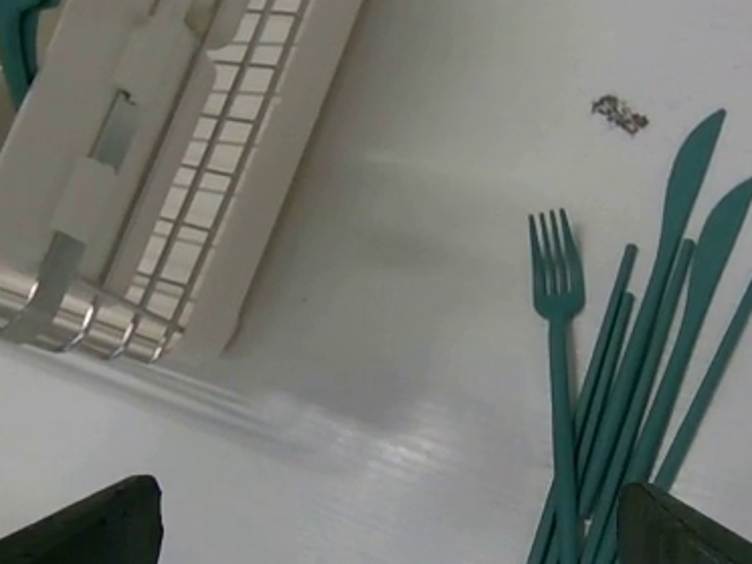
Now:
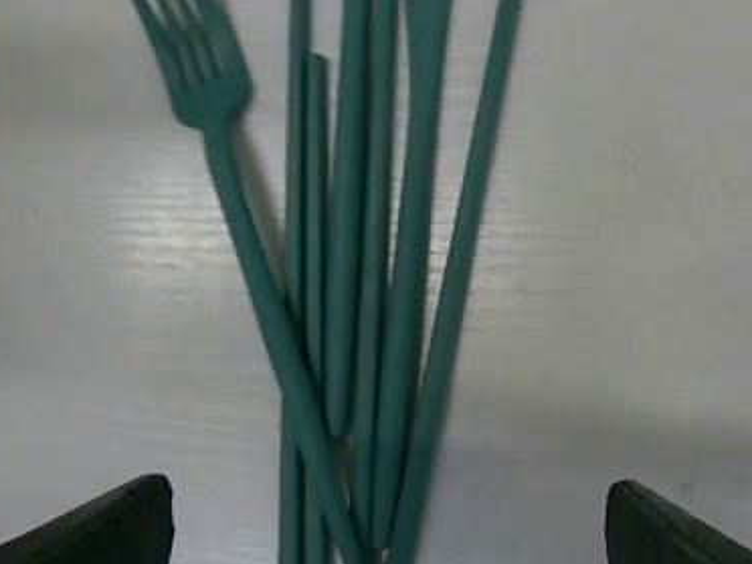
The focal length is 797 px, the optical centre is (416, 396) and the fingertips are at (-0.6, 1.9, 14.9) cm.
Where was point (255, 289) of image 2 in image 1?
[557, 414]
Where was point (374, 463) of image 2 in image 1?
[601, 541]
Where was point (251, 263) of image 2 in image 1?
[559, 399]
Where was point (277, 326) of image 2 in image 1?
[564, 438]
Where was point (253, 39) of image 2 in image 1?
[593, 277]
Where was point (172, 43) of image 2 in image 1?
[544, 268]
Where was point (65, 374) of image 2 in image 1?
[419, 438]
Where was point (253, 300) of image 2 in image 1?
[553, 419]
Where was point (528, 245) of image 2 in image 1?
[735, 430]
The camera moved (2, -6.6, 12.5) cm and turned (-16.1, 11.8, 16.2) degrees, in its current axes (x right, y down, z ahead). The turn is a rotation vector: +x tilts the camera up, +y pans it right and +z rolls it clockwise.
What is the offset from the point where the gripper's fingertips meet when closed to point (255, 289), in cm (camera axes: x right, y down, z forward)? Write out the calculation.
In image 1: (557, 414)
Lens distortion: small
With the camera's turn undone = (557, 414) rotated by (16.1, -11.8, -16.2) degrees = (362, 171)
Parallax in y = 171 − 289 = -118 px
Pixels from centre = 171 − 396 = -225 px
Depth = (focal length × move down − pixels from centre × move ahead) ÷ parallax = (797 × (-6.6) − (-225) × 12.5) ÷ (-118) = (-5260.2 − (-2812.5)) ÷ (-118) = -2447.7 ÷ (-118) = 20.7 cm
Right of the camera = (x − centre x) × depth ÷ focal length = (255 − 416) × 20.7 ÷ 797 = -4.2 cm
Down from the camera = (y − centre y) × depth ÷ focal length = (289 − 396) × 20.7 ÷ 797 = -2.8 cm
From the fingertips = (right, down, depth) − fingertips = (-4.2, -2.8, 20.7) − (-0.6, 1.9, 14.9) = (-3.6, -4.7, 5.8) cm
Would closing now pinch that exact spot? no
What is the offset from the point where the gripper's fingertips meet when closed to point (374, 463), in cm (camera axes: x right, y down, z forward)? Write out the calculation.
In image 1: (601, 541)
Lens distortion: small
With the camera's turn undone = (601, 541) rotated by (16.1, -11.8, -16.2) degrees = (435, 284)
Parallax in y = 284 − 463 = -179 px
Pixels from centre = 284 − 396 = -112 px
Depth = (focal length × move down − pixels from centre × move ahead) ÷ parallax = (797 × (-6.6) − (-112) × 12.5) ÷ (-179) = (-5260.2 − (-1400)) ÷ (-179) = -3860.2 ÷ (-179) = 21.6 cm
Right of the camera = (x − centre x) × depth ÷ focal length = (374 − 416) × 21.6 ÷ 797 = -1.1 cm
Down from the camera = (y − centre y) × depth ÷ focal length = (463 − 396) × 21.6 ÷ 797 = 1.8 cm
From the fingertips = (right, down, depth) − fingertips = (-1.1, 1.8, 21.6) − (-0.6, 1.9, 14.9) = (-0.5, -0.1, 6.7) cm
Would closing now pinch that exact spot? no
